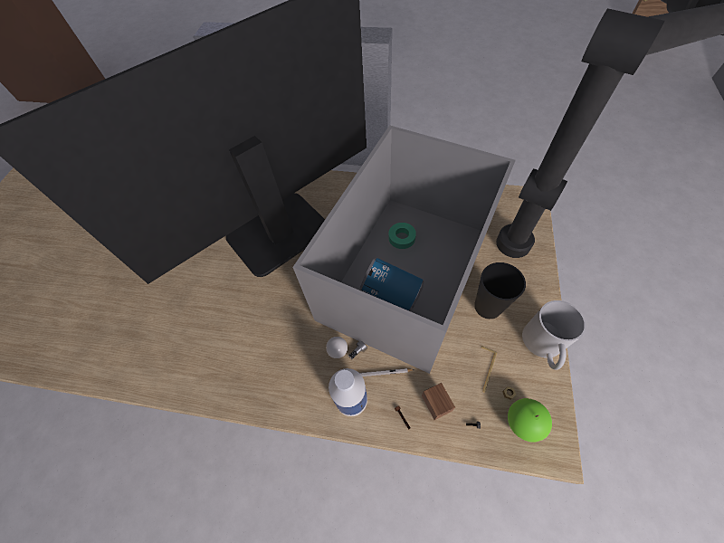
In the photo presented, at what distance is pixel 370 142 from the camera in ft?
6.32

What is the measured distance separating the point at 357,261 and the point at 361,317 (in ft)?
0.78

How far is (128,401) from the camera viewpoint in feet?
2.33

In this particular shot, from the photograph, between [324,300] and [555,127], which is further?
[555,127]

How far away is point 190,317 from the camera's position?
79.8 centimetres

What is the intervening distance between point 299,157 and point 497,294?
20.12 inches

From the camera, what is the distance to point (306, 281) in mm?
615

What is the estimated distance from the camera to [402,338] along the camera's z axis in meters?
0.62

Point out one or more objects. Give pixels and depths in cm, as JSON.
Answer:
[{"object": "can", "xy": [392, 284], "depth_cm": 69.0}, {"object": "bottle", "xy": [348, 392], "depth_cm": 57.3}, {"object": "mug", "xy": [559, 325], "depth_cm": 72.4}, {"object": "block", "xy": [438, 401], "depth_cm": 64.5}]

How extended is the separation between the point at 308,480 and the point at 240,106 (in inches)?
48.26

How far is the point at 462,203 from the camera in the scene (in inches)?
32.64

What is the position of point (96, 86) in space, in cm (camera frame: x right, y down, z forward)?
(-34.1, -23.8, 46.8)

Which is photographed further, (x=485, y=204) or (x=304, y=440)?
(x=304, y=440)

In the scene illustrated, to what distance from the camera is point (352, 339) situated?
752 millimetres

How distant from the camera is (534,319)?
2.244ft

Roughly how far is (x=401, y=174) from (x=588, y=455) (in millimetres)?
1214

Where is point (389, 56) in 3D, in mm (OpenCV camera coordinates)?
(119, -925, 1568)

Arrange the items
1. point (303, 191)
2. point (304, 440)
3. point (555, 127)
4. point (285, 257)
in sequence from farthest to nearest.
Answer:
point (555, 127)
point (304, 440)
point (303, 191)
point (285, 257)
